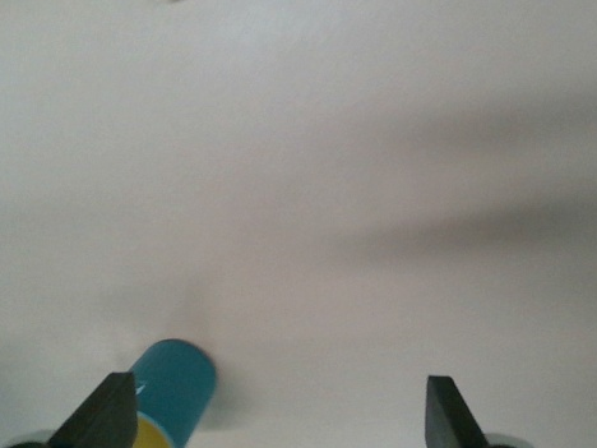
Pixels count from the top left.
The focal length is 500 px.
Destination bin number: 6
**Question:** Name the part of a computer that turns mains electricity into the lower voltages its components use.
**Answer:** The power supply unit

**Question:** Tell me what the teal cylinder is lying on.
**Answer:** The teal cylinder is on a plain, pale surface.

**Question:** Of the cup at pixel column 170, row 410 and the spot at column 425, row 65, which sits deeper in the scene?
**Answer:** cup at pixel column 170, row 410

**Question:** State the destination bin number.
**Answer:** The destination bin number is 6.

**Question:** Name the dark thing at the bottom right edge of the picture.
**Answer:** A gripper finger

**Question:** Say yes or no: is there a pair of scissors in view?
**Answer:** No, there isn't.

